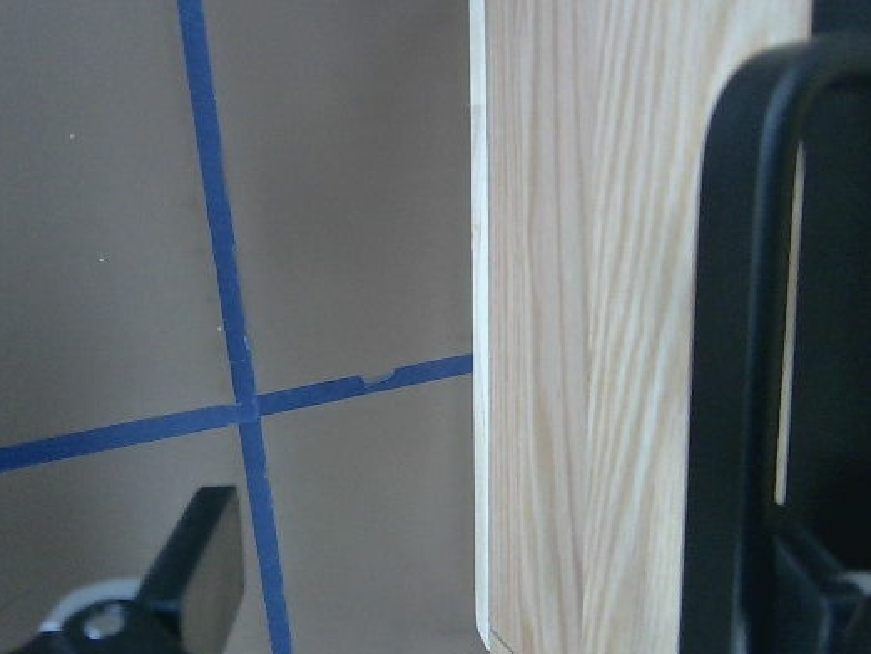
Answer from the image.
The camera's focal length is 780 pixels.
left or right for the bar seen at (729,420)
Right
